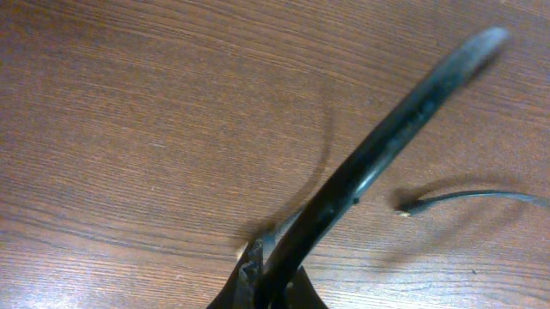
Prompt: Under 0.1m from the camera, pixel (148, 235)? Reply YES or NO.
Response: NO

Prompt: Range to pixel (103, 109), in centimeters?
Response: 21.2cm

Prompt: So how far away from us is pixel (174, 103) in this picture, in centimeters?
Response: 21.9cm

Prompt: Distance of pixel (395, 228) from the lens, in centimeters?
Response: 24.7cm

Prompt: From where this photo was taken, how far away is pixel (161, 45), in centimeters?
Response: 21.7cm

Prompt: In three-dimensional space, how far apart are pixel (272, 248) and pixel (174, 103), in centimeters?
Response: 17.1cm

